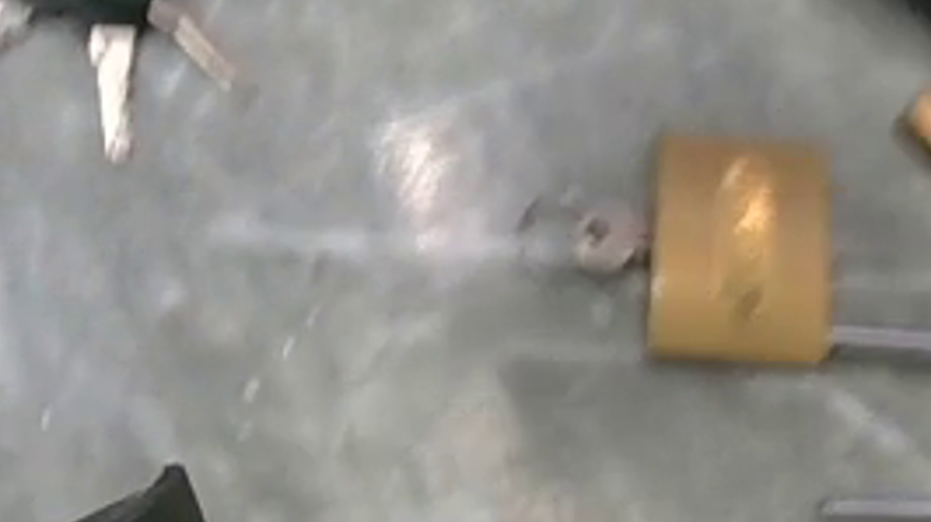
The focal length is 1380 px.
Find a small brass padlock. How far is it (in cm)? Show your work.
Position in the image: (743, 204)
Edges: (738, 361), (748, 141)
Size in pixels = √((748 − 738)² + (361 − 141)²) = 220 px
Physical size ≈ 6.5 cm
Distance = focal length × physical size / size in pixels = 1380 × 6.5 / 220 = 40.8 cm
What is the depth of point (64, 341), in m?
0.369
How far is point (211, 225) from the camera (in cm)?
38.3
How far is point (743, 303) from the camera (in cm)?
38.6
